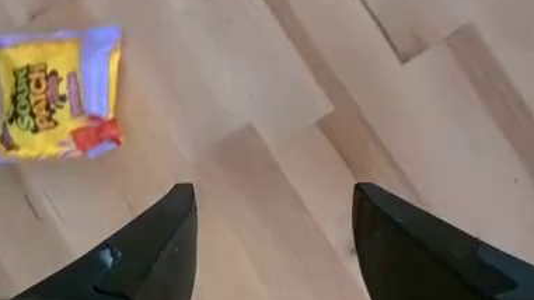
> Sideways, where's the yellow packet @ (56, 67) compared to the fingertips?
115 mm left.
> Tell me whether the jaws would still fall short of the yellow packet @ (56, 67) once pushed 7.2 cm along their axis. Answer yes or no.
Yes
